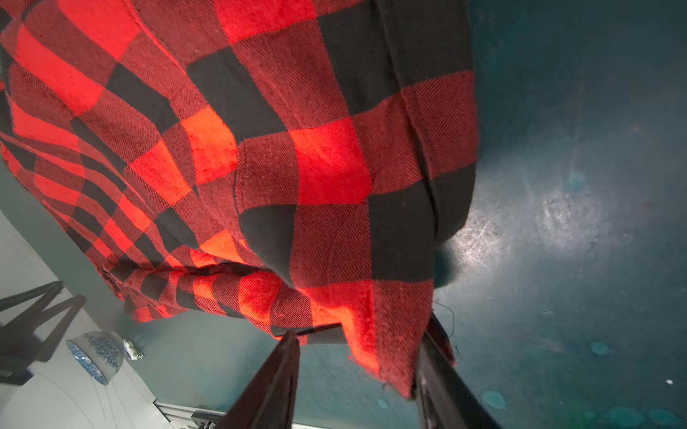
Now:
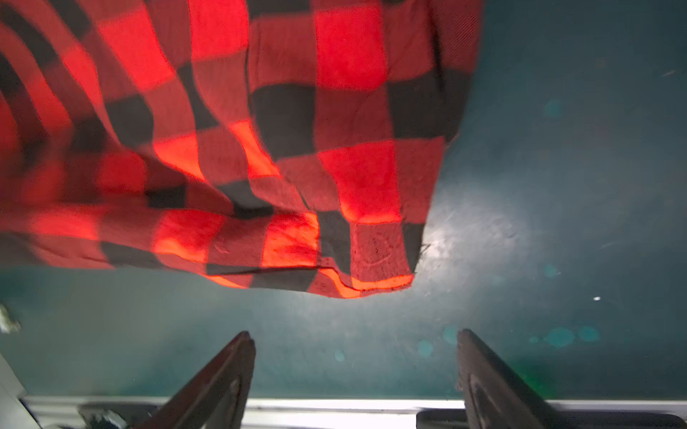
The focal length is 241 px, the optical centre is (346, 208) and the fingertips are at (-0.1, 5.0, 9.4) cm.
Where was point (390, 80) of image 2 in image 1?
[374, 192]
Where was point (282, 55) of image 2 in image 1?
[264, 176]
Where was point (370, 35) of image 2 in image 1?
[348, 146]
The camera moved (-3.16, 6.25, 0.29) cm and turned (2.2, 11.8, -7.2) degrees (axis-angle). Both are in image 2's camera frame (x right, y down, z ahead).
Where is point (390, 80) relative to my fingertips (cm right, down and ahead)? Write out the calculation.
Same point in image 1: (374, 192)
Lens distortion: small
With the camera's turn undone = (374, 192) rotated by (-2.2, -11.8, 7.2) degrees = (325, 202)
Parallax in y = 202 - 80 = 122 px
Pixels from centre = 202 - 208 = -6 px
Depth = (focal length · move down - pixels from centre · move ahead) / parallax = (241 · 6.25 - (-6) · 0.29) / 122 = (1506.25 - (-1.74)) / 122 = 1507.99 / 122 = 12.4 cm
Right of the camera ≈ 2.2 cm
Down from the camera ≈ -6.2 cm
Offset = (right, down, depth) - fingertips = (2.2, -6.2, 12.4) - (-0.1, 5.0, 9.4) = (2.3, -11.2, 3.0) cm
Is that point where the fingertips would close? no
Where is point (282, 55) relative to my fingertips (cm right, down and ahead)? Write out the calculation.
Same point in image 1: (264, 176)
Lens distortion: small
With the camera's turn undone = (264, 176) rotated by (-2.2, -11.8, 7.2) degrees = (209, 169)
Parallax in y = 169 - 55 = 114 px
Pixels from centre = 169 - 208 = -39 px
Depth = (focal length · move down - pixels from centre · move ahead) / parallax = (241 · 6.25 - (-39) · 0.29) / 114 = (1506.25 - (-11.31)) / 114 = 1517.56 / 114 = 13.3 cm
Right of the camera ≈ -3.6 cm
Down from the camera ≈ -7.9 cm
Offset = (right, down, depth) - fingertips = (-3.6, -7.9, 13.3) - (-0.1, 5.0, 9.4) = (-3.5, -12.9, 3.9) cm
Is that point where the fingertips would close? no
